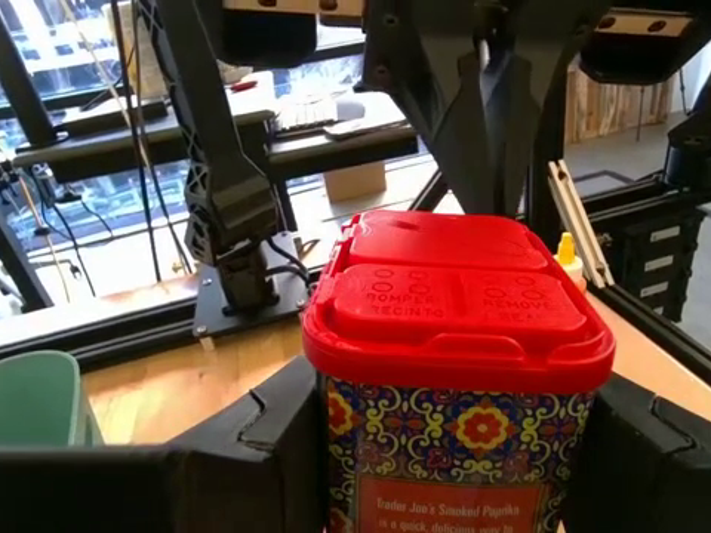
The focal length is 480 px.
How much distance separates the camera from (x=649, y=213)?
0.605 m

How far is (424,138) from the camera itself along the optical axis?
0.166 m

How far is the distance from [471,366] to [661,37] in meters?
0.197

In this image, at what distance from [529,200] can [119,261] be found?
2434 millimetres

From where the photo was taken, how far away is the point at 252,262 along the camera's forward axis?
0.525 meters

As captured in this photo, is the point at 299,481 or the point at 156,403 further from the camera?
the point at 156,403

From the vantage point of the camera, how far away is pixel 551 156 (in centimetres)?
53.8

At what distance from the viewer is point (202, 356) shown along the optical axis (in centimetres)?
52.0

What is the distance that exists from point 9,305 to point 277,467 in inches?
120.31

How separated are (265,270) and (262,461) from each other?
496 mm

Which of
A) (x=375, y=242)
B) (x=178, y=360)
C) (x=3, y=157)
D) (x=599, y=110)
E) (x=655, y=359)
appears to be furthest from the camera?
(x=599, y=110)

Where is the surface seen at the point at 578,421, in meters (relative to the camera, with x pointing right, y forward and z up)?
(0.034, 0.070, -0.024)

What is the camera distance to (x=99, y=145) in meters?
0.886

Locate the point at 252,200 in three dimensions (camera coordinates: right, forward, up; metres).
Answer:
(-0.101, 0.483, 0.065)

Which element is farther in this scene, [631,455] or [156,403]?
[156,403]

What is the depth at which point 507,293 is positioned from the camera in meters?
0.075

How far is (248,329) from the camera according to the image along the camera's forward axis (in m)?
0.522
